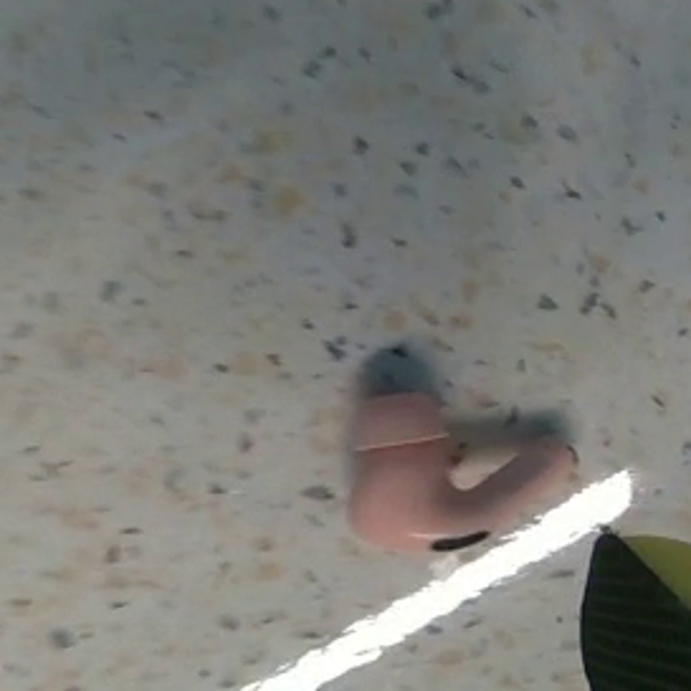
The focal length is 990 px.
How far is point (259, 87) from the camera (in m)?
0.140
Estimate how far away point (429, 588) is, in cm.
15.0
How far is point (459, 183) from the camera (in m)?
0.139
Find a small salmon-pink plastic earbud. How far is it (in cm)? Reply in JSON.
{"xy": [408, 507], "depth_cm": 14.0}
